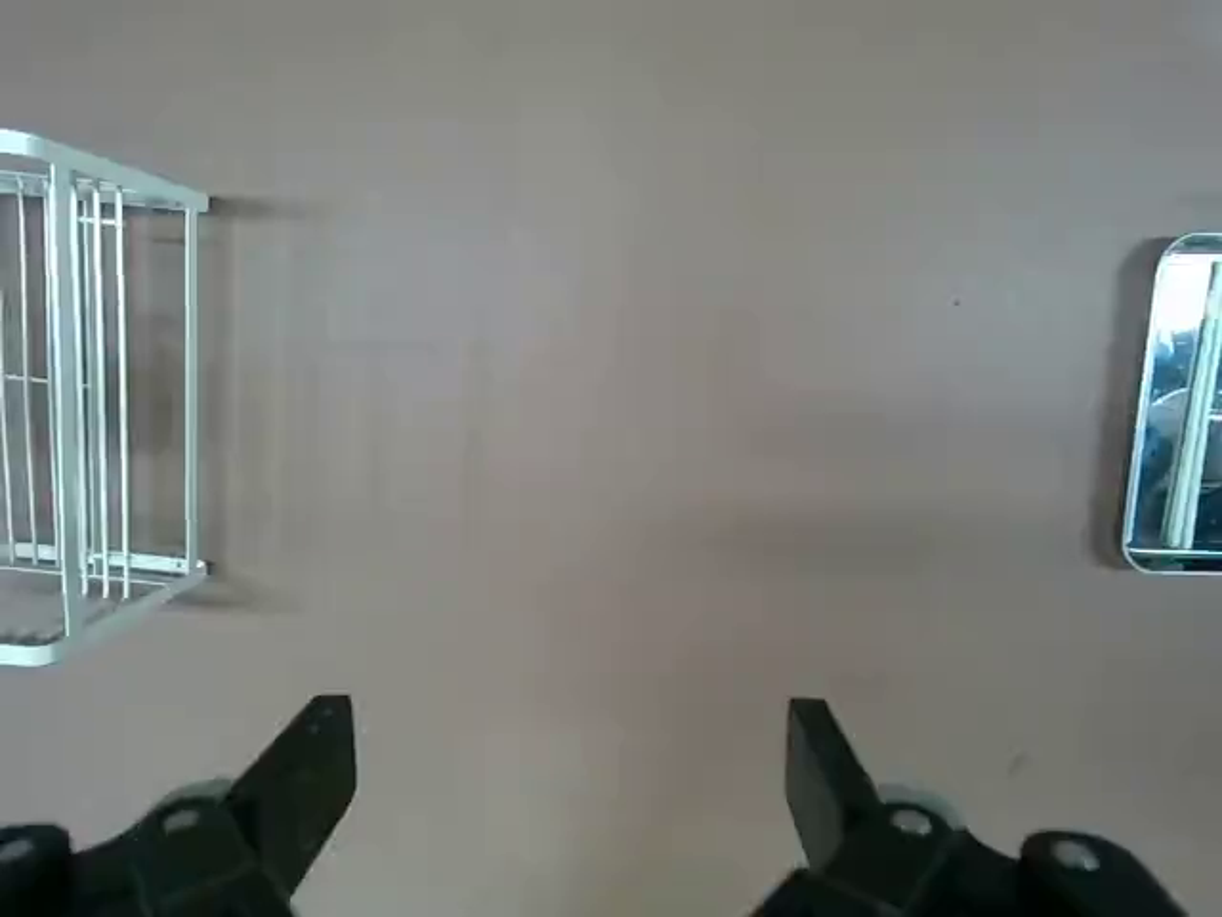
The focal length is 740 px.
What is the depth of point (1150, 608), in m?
0.610
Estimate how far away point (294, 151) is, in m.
0.573
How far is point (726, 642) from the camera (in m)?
0.625
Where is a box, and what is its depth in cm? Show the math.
Location: (1175, 402)
Endpoints: (1170, 243), (1170, 572)
Size in pixels = 572 - 243 = 329 px
Real size ~ 26.0 cm
Distance = focal length * real size / size in pixels = 740 * 26.0 / 329 = 58.5 cm
